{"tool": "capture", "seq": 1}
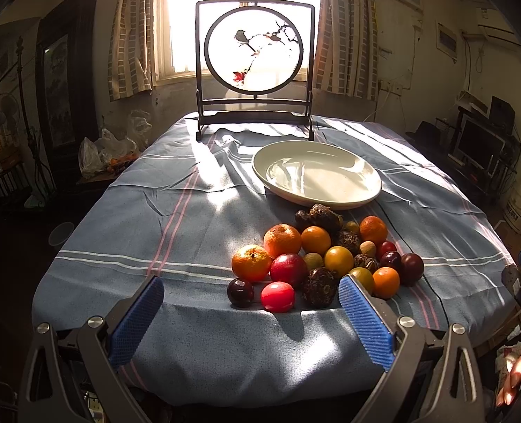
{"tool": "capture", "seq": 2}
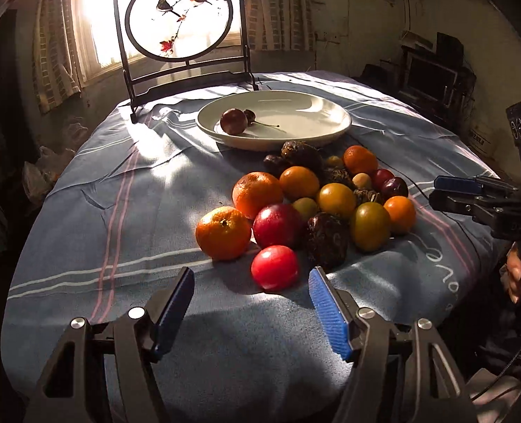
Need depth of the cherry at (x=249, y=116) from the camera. That's 0.336m.
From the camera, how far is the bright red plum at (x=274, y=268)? That's 0.132m.
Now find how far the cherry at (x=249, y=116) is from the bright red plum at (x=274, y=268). That's roughly 0.284m.
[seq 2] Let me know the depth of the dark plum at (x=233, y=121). Around 0.302m.
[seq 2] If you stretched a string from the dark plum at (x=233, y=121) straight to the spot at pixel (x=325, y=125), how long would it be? About 0.160m apart.
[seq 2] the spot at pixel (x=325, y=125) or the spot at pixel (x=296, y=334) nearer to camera Closer: the spot at pixel (x=296, y=334)
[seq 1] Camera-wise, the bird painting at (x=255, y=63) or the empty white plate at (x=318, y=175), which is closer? The empty white plate is the nearer one.
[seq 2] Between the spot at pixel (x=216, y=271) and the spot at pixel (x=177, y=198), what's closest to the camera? The spot at pixel (x=216, y=271), I think.
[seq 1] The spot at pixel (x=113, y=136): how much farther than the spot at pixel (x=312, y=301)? I'd say 0.834m.
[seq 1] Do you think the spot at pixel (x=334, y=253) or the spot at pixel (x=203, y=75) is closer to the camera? The nearer one is the spot at pixel (x=334, y=253).
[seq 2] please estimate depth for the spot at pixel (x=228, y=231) Its depth is about 0.155m.
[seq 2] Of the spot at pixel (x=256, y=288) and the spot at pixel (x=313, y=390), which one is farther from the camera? The spot at pixel (x=256, y=288).
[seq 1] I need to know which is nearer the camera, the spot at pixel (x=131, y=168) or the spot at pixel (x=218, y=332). The spot at pixel (x=218, y=332) is in front.
